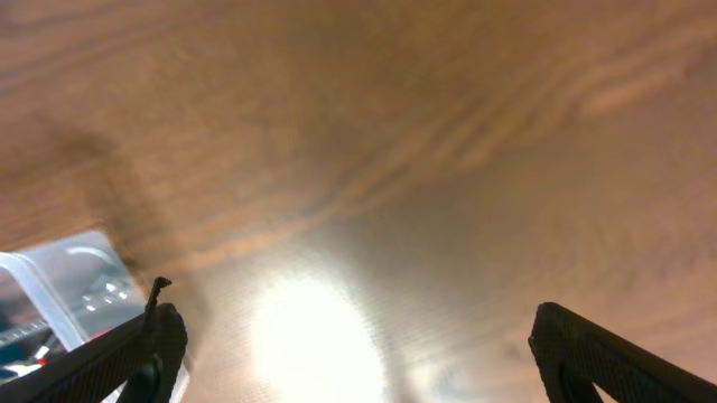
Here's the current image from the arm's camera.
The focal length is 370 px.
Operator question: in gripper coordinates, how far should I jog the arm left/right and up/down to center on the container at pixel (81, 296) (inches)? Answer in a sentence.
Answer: Aligning the claw with the container at pixel (81, 296) in the gripper frame takes 8.6 in left and 4.6 in down.
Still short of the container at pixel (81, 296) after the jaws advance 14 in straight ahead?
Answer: No
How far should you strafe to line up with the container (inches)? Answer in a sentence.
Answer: The horizontal offset in the image from the tool tip to the container is 8.6 in left.
